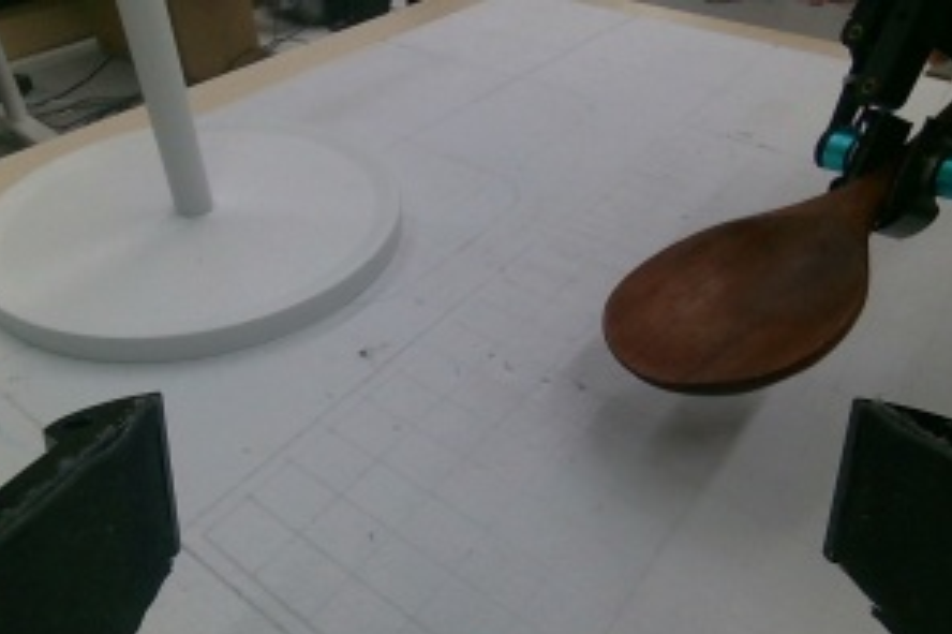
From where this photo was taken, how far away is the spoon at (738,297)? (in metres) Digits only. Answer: 0.230
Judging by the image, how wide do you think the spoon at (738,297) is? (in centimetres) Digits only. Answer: 8.6
